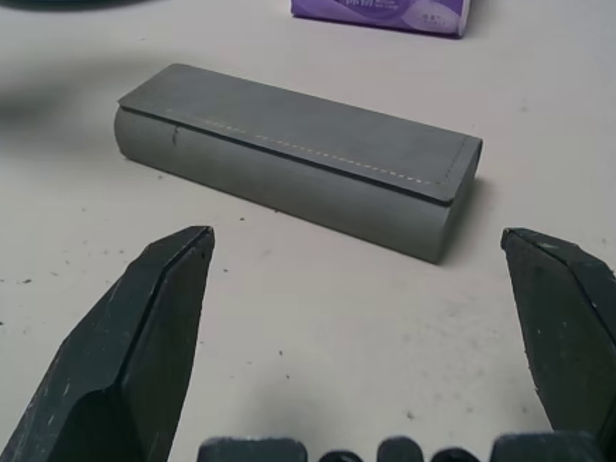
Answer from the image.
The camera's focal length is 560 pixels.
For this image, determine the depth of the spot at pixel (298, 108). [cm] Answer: 23.1 centimetres.
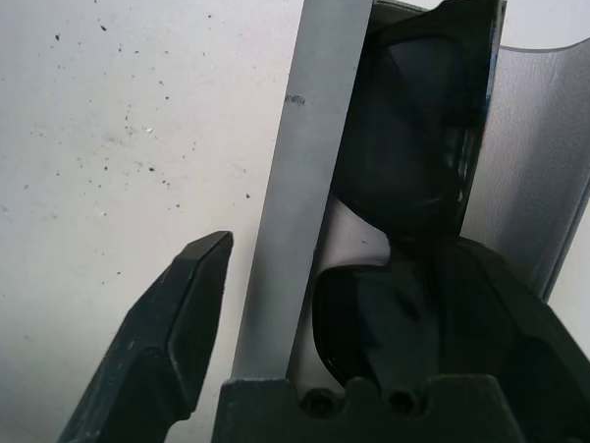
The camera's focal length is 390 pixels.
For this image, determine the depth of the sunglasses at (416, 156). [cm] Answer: 11.2 centimetres.
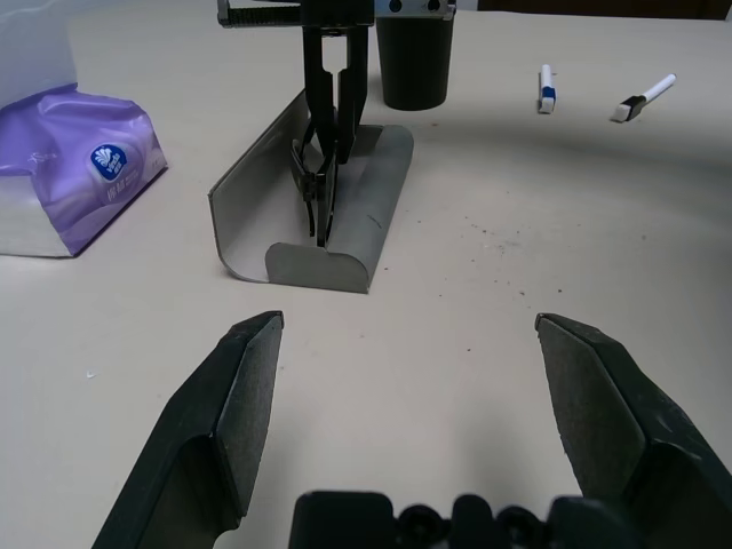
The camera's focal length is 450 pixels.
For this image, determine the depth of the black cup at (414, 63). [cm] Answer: 37.5 centimetres.
